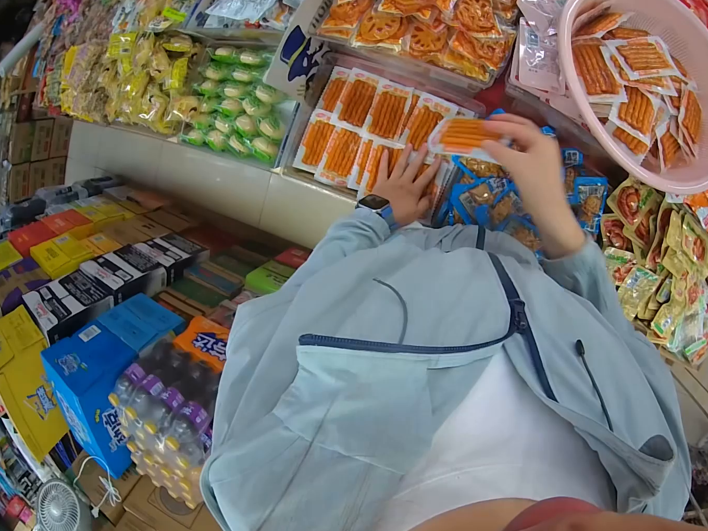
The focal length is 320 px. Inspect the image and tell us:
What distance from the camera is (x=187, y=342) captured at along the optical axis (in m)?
0.761

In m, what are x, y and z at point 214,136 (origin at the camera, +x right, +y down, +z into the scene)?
(-0.314, -0.282, 0.623)

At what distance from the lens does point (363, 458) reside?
0.143 m

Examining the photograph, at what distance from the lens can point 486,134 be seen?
34.0 centimetres

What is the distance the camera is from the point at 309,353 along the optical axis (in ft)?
0.583

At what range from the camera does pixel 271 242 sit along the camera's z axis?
1544 mm

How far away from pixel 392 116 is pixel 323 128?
12.8 centimetres

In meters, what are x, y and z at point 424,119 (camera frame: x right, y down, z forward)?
(0.118, -0.263, 0.524)

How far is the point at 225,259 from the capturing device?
51.19 inches

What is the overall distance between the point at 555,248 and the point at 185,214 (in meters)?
1.708

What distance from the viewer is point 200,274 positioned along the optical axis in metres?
1.153

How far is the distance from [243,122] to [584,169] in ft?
2.170

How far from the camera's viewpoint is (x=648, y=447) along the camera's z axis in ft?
0.298

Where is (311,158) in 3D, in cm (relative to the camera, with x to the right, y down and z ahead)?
(-8.4, -20.1, 58.2)

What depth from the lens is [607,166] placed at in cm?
47.1

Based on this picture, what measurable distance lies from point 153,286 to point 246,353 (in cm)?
92.6

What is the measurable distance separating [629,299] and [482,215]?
36.5cm
